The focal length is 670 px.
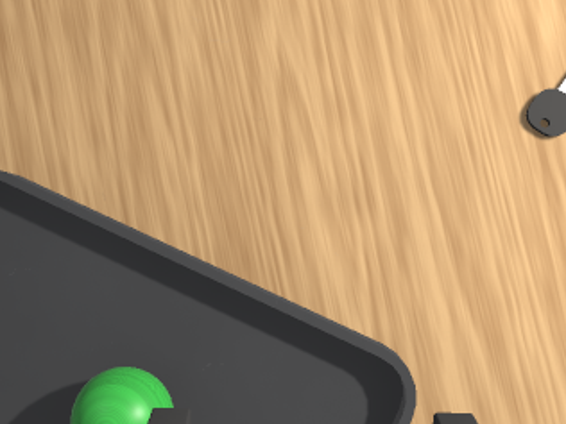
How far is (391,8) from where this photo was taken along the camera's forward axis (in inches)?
12.09

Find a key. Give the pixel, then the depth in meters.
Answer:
(561, 99), 0.295 meters

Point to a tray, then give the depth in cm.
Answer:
[81,310], 30.6 cm

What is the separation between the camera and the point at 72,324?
1.003 feet

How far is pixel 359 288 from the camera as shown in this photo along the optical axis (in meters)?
0.299

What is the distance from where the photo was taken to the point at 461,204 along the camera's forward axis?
29.8 centimetres

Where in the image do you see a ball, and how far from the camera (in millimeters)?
(115, 415), 259 millimeters

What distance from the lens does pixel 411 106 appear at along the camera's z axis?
0.303 meters
